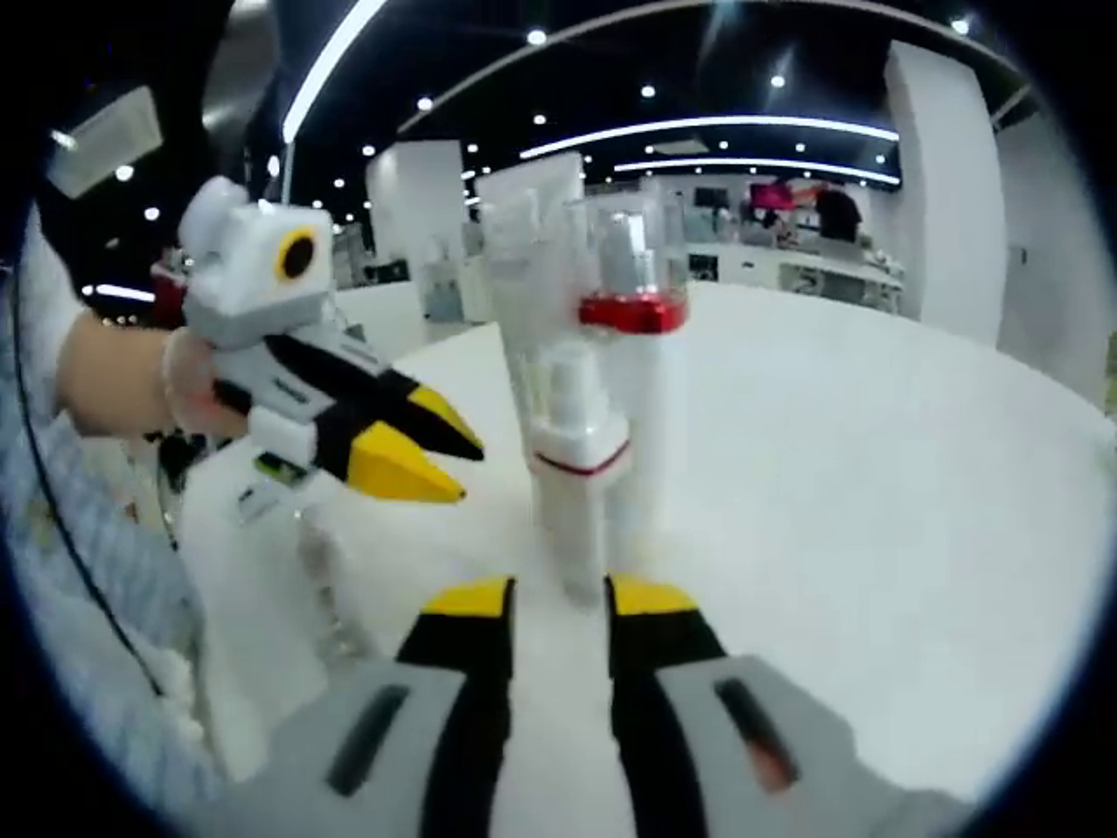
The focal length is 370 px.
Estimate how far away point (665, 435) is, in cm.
14.5
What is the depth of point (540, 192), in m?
0.122
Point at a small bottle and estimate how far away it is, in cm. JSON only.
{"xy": [580, 435], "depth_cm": 12.0}
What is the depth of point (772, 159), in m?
3.548
